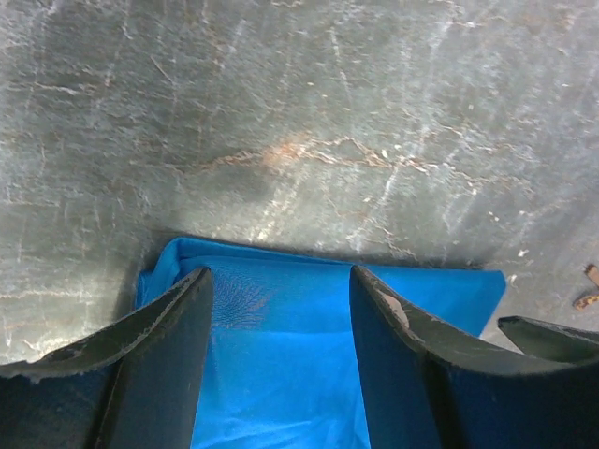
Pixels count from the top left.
For this image, is the camera closer to point column 184, row 215 or not, when compared with point column 103, row 381?
[a] No [b] Yes
[a] No
what is distance of point column 105, row 56 to the camera
[a] 184 mm [b] 105 mm [c] 568 mm [d] 323 mm
[b] 105 mm
Is it point column 404, row 115 or point column 192, row 415 that's farther from the camera?
[a] point column 404, row 115 [b] point column 192, row 415
[a] point column 404, row 115
What is the distance between the camera and point column 393, row 123?
[a] 89 mm [b] 170 mm
[b] 170 mm
From where this photo was taken, how far away is point column 14, row 331?
[a] 129 mm [b] 32 mm [c] 64 mm
[a] 129 mm
